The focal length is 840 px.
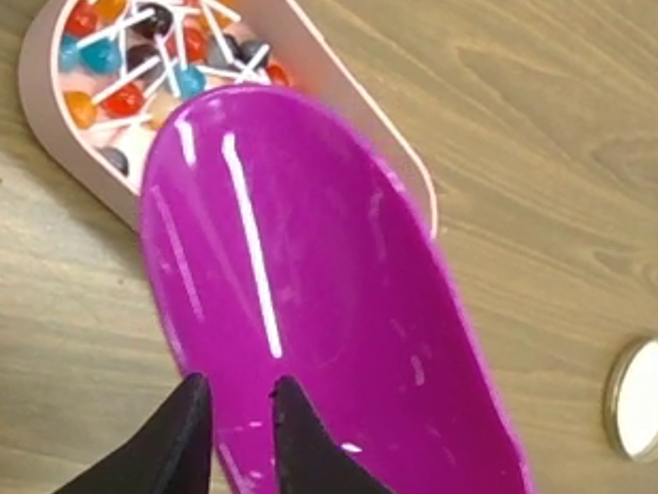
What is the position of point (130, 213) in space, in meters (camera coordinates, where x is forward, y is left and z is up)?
(0.310, 0.074, 0.012)

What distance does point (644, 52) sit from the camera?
0.563 metres

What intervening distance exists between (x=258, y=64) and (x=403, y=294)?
0.642ft

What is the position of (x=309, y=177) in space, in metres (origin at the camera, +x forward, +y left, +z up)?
(0.172, 0.004, 0.014)

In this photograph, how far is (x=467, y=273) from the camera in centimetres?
46.3

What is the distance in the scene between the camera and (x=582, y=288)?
53.5 cm

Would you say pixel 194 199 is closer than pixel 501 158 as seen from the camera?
Yes

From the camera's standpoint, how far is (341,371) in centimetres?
17.1

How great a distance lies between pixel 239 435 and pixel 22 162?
18.7cm

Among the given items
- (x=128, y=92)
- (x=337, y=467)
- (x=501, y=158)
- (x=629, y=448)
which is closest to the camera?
(x=337, y=467)

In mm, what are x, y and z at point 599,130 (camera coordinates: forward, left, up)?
(535, -168, 72)

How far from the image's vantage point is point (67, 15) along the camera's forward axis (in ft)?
0.880

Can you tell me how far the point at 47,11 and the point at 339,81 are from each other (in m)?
0.120

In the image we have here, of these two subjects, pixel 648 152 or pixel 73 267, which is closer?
pixel 73 267

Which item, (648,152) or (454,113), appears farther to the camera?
(648,152)

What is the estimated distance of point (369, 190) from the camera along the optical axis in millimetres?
173

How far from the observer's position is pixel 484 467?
168mm

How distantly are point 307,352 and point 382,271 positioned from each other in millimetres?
23

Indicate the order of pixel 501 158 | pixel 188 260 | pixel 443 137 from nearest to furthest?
pixel 188 260 → pixel 443 137 → pixel 501 158

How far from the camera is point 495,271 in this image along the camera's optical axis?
48.0 cm

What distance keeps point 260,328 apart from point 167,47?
7.40 inches

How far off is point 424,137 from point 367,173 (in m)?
0.270

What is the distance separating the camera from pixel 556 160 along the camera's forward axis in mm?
510
